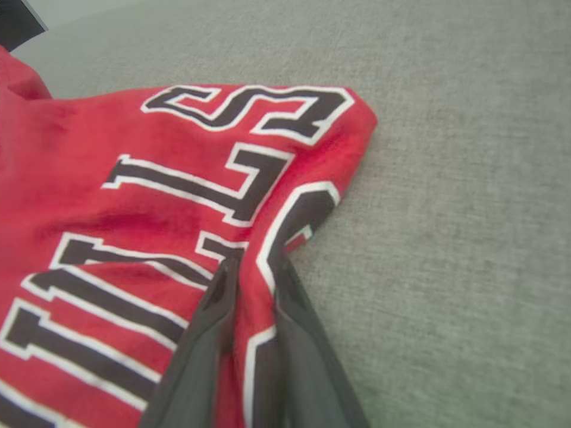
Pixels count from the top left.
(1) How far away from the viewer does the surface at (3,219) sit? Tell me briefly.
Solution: Its depth is about 8.6 cm.
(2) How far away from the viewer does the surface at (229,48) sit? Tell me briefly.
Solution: Its depth is about 17.3 cm.
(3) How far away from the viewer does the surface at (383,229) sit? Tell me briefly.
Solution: Its depth is about 9.0 cm.
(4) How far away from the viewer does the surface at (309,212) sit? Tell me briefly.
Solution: Its depth is about 9.1 cm.
